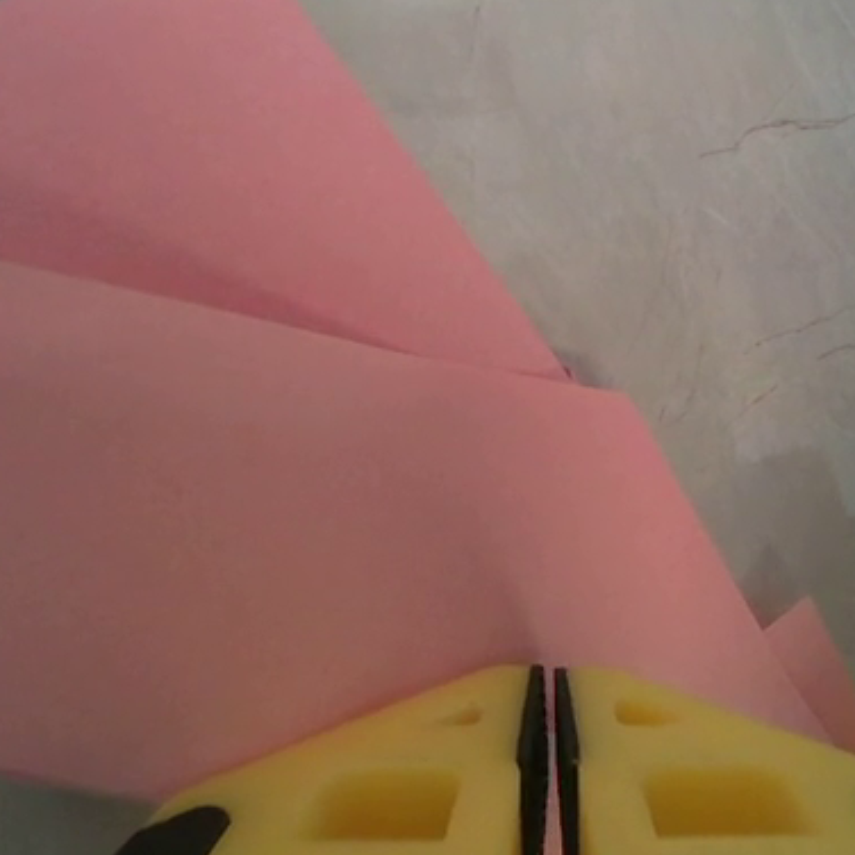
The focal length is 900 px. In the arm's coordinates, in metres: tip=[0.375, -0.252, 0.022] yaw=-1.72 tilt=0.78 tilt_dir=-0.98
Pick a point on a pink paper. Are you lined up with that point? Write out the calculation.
Pink paper: pixel (139, 121)
Where the gripper would land, going straight down: (538, 707)
Error right in the image ≈ -0.041 m
Error up in the image ≈ 0.055 m
Image right, in the arm's axes = (cos(yaw), sin(yaw)) = (cos(-1.72), sin(-1.72)) = (-0.149, -0.989)
Image up, in the arm's axes = (-sin(yaw), cos(yaw)) = (0.989, -0.149)
Move = error right × image right + error up × image up = -0.041 × (-0.149, -0.989) + 0.055 × (0.989, -0.149) = (0.061, 0.032) m
New position = tip + move = (0.375, -0.252) + (0.061, 0.032) = (0.436, -0.220) m
Length of the move = √(0.061² + 0.032²) = 0.069 m
Lined up (within 0.02 m)? 0.069 ≥ 0.02, so no
